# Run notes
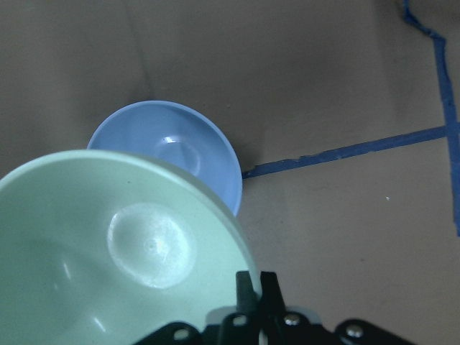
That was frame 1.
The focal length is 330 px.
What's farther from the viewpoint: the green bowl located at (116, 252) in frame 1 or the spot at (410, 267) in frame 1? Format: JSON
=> {"result": "spot at (410, 267) in frame 1"}
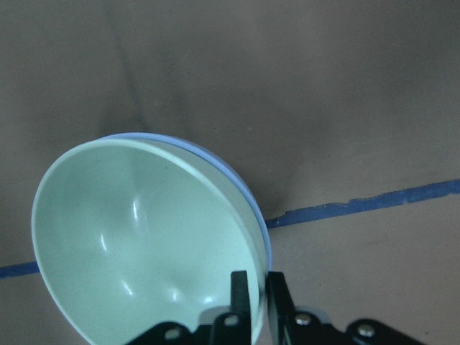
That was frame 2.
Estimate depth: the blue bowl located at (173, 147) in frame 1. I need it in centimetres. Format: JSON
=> {"result_cm": 30.9}
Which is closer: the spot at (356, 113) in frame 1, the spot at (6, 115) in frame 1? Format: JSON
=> {"result": "spot at (356, 113) in frame 1"}
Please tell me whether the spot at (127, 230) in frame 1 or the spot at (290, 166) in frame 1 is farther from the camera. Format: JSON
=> {"result": "spot at (290, 166) in frame 1"}
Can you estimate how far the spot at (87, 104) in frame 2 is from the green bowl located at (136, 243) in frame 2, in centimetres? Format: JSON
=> {"result_cm": 10.0}
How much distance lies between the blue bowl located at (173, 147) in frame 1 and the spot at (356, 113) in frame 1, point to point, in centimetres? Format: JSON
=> {"result_cm": 16.8}
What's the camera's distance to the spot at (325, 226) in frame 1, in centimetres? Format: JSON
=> {"result_cm": 32.1}
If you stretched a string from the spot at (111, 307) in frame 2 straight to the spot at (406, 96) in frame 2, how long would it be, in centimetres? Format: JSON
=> {"result_cm": 22.4}
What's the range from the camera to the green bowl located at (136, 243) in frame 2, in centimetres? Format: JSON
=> {"result_cm": 22.5}
